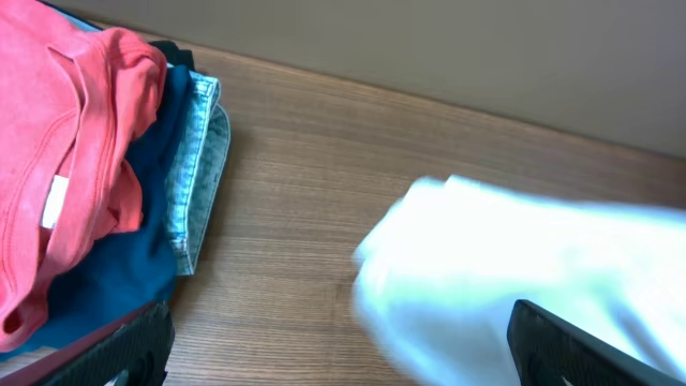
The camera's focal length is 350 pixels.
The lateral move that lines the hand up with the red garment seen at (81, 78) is 177 millimetres to the left.
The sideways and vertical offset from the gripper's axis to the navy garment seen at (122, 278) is 169 millimetres to the left and 103 millimetres down.
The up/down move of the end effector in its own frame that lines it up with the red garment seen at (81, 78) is 39 millimetres up.
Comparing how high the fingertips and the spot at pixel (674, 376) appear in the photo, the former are higher.
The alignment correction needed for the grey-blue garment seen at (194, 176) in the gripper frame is 133 millimetres to the left and 51 millimetres down.
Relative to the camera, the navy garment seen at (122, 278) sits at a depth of 265 millimetres.
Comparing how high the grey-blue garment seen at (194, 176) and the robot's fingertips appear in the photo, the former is higher.
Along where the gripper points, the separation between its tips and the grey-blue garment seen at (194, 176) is 215 millimetres.
